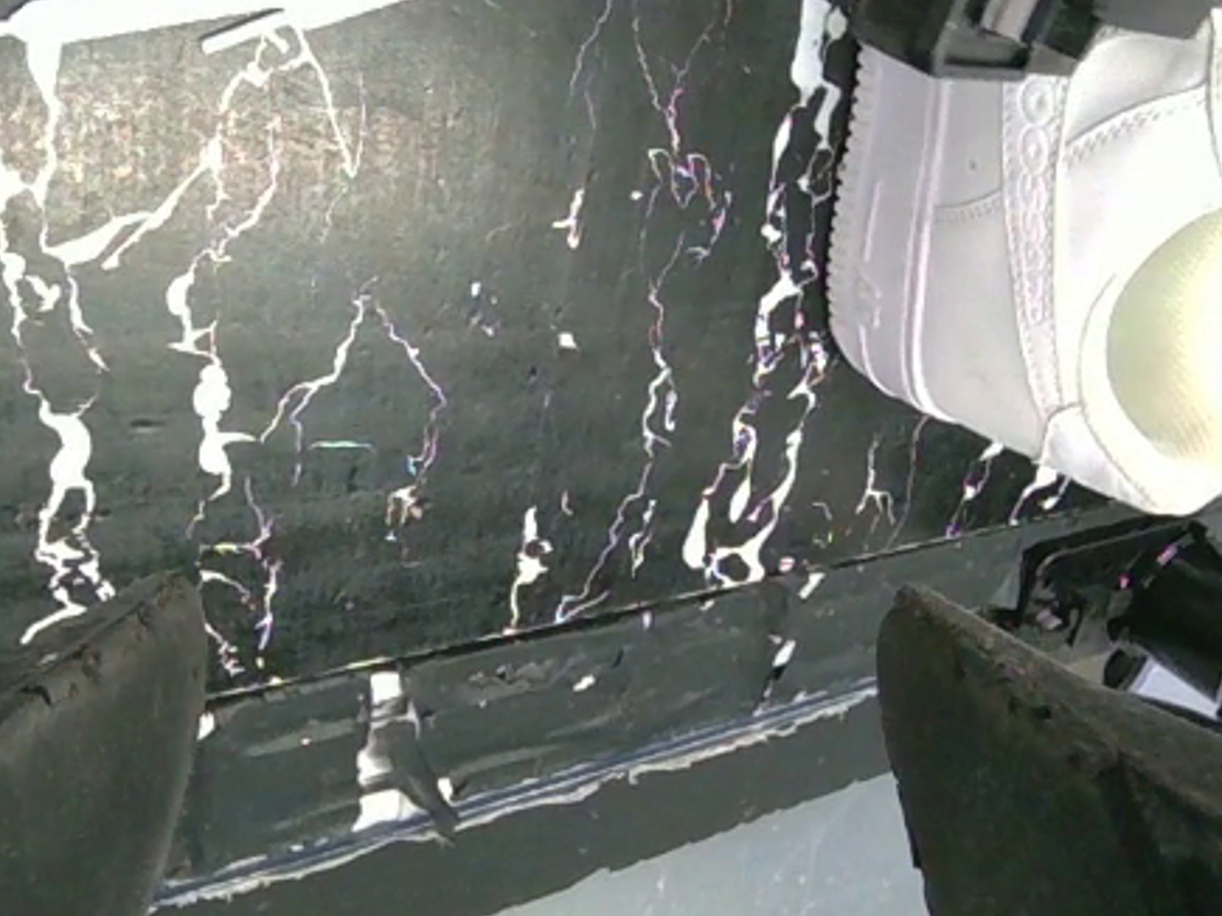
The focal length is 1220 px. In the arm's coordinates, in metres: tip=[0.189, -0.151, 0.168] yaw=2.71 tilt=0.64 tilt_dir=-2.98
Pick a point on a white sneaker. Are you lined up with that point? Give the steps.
White sneaker: at (1063, 206)
Spot straight below the gripper: (174, 214)
Offset right in the image ≈ 0.192 m
Offset up in the image ≈ -0.008 m
Image right, in the arm's axes = (cos(yaw), sin(yaw)) = (cos(2.71), sin(2.71)) = (-0.908, 0.418)
Image up, in the arm's axes = (-sin(yaw), cos(yaw)) = (-0.418, -0.908)
Move = offset right × image right + offset up × image up = 0.192 × (-0.908, 0.418) + (-0.008) × (-0.418, -0.908) = (-0.171, 0.088) m
Goal = tip + move = (0.189, -0.151) + (-0.171, 0.088) = (0.018, -0.063) m
Length of the move = √((-0.171)² + 0.088²) = 0.192 m
Lined up (within 0.02 m)? 0.192 ≥ 0.02, so no
